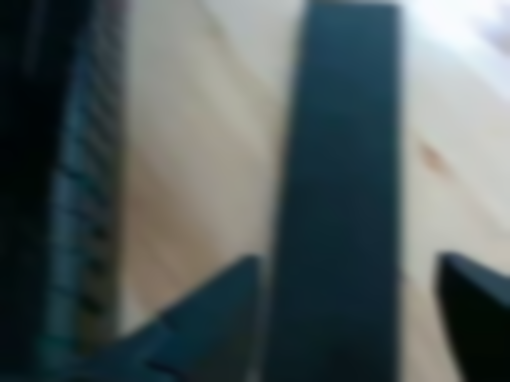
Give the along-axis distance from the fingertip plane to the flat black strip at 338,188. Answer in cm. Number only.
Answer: 9.0
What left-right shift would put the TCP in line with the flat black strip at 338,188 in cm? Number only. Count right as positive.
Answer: -0.5
